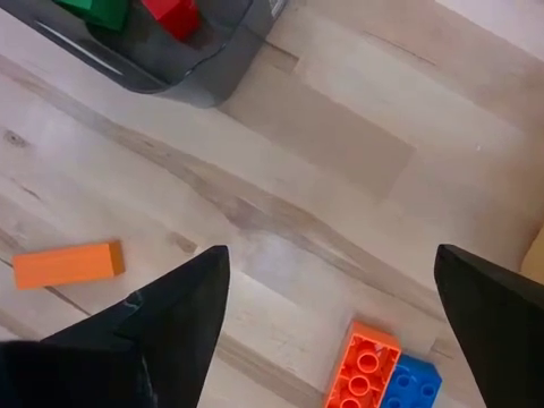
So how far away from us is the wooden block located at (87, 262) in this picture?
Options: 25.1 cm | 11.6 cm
25.1 cm
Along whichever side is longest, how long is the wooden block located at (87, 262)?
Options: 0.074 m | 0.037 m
0.074 m
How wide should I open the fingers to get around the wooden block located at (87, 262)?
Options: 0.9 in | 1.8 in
0.9 in
